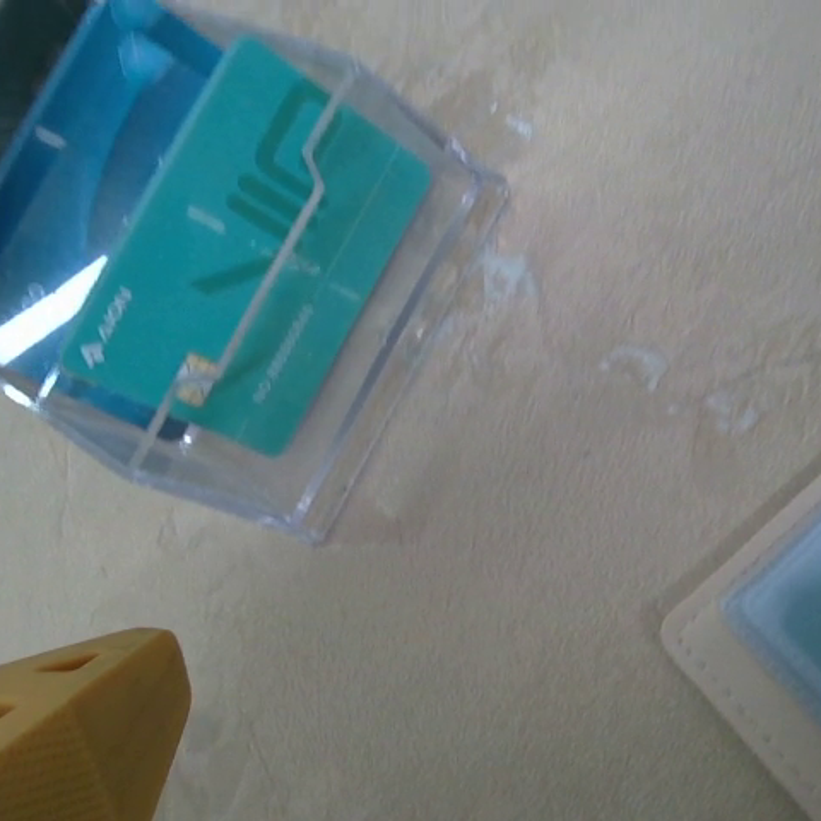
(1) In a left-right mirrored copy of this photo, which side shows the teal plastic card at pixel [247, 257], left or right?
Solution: right
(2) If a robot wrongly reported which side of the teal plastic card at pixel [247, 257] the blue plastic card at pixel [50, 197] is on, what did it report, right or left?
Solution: right
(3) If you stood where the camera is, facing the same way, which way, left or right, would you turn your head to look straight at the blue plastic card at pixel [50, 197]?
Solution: left
